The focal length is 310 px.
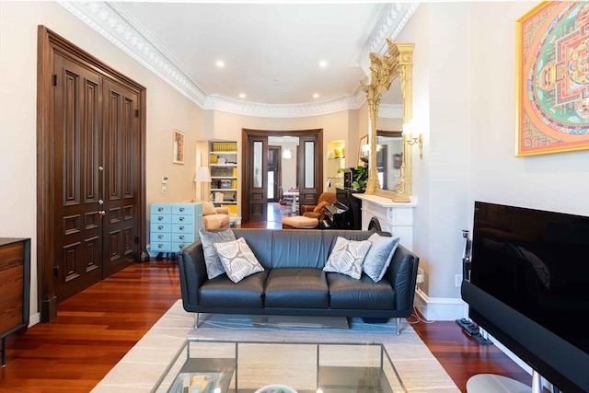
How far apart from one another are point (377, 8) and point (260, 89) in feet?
12.1

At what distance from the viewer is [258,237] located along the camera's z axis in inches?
130

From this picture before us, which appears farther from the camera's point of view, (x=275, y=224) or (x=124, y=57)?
(x=275, y=224)

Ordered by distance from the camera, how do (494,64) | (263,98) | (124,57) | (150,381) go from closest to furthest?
(150,381)
(494,64)
(124,57)
(263,98)

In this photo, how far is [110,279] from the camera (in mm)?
4020

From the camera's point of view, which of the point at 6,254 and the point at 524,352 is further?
the point at 6,254

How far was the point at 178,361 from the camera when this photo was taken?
5.90 feet

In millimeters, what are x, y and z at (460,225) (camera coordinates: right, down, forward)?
(1565, 269, 2938)

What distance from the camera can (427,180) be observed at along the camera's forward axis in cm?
298

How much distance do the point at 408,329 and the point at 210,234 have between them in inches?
78.8

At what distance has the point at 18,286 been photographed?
2234 mm

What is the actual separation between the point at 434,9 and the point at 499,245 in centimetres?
229

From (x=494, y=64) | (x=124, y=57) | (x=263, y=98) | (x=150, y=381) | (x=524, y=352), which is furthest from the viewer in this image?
(x=263, y=98)

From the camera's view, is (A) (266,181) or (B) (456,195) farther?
(A) (266,181)

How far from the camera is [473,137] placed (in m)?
2.83

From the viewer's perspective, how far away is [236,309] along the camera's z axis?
2.63 meters

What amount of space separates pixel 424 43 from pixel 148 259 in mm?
4761

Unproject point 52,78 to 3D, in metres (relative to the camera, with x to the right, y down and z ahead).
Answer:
(-2.33, -1.13, 3.00)

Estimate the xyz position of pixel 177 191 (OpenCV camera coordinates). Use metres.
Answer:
(-2.31, -0.09, 6.13)

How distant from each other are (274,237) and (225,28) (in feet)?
9.57

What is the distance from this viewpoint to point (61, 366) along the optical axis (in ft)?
7.10

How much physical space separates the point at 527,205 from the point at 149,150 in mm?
4896

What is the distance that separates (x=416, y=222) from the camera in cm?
325
